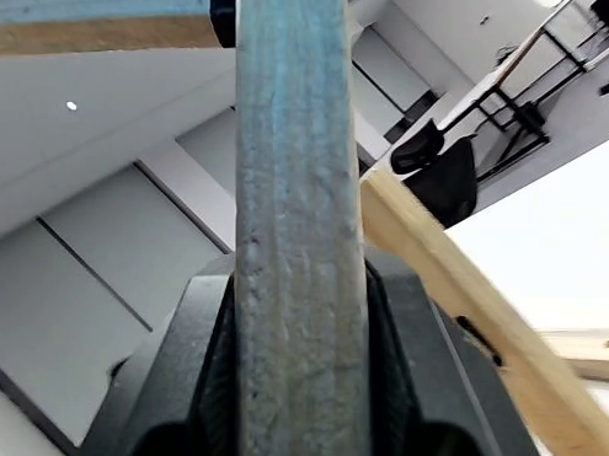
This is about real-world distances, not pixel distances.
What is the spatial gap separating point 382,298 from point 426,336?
0.010 m

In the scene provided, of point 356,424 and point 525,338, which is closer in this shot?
point 356,424

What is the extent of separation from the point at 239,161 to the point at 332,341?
0.119ft

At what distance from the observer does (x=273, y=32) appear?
75 mm

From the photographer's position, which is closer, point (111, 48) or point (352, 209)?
point (352, 209)

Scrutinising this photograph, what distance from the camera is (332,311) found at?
6.2cm

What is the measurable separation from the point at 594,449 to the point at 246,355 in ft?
0.647

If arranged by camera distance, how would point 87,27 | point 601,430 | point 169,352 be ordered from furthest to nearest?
point 601,430 > point 87,27 > point 169,352

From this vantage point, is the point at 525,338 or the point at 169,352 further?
the point at 525,338

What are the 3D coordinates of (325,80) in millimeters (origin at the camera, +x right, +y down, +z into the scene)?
(4, -28, 72)

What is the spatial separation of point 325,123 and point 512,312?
0.508 ft

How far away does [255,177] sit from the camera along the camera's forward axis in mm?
67

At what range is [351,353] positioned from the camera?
2.43 inches

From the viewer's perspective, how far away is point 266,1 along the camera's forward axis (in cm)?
7.6

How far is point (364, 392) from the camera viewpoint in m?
0.061

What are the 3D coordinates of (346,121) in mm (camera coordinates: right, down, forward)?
(8, -20, 70)

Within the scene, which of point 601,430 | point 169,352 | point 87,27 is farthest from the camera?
point 601,430

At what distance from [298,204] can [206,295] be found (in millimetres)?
23

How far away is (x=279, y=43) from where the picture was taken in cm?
7.4

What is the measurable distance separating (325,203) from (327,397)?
32mm

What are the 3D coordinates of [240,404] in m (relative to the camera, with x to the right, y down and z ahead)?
(-0.010, 0.029, 0.060)

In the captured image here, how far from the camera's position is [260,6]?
0.076m

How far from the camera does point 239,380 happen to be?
6.1 cm
